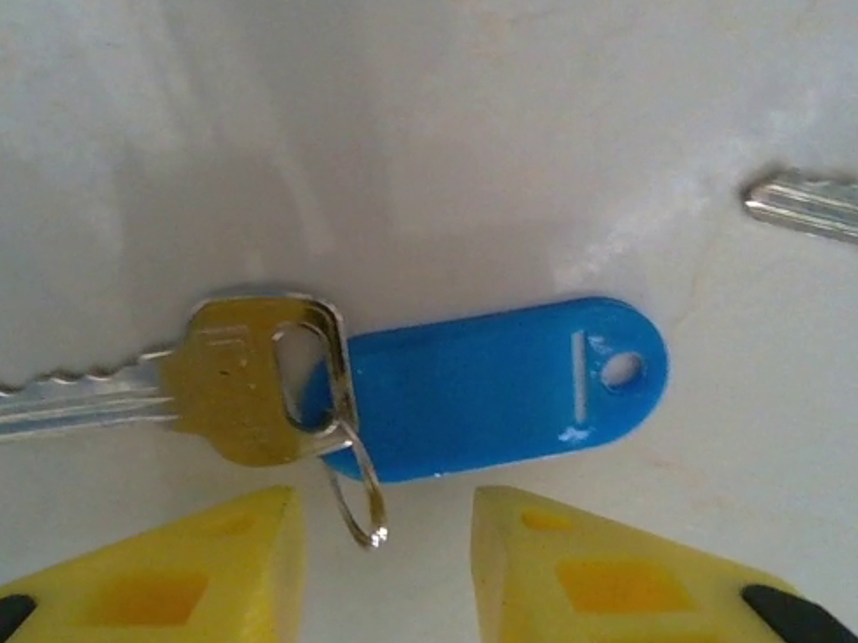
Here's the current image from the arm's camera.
Compute the depth of the blue-tagged key at pixel (x=561, y=377) in camera coordinates. In cm, please. Roughly is fine.
9cm
Whats the length of the blue-tagged key at pixel (x=561, y=377)
In cm, please. Roughly is fine.
4cm
